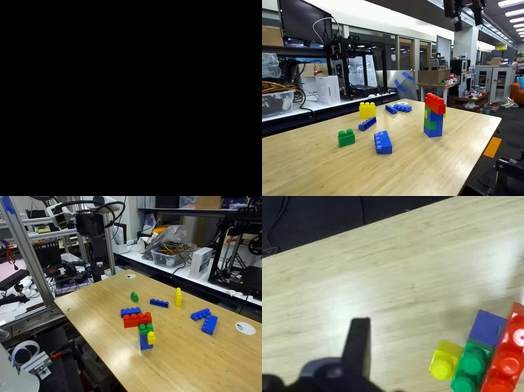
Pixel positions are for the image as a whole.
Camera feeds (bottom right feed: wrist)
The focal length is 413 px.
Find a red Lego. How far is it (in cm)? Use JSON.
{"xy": [510, 364], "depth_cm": 42.4}
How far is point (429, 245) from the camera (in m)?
0.588
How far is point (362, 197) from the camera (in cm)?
151.0
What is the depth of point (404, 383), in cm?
65.7
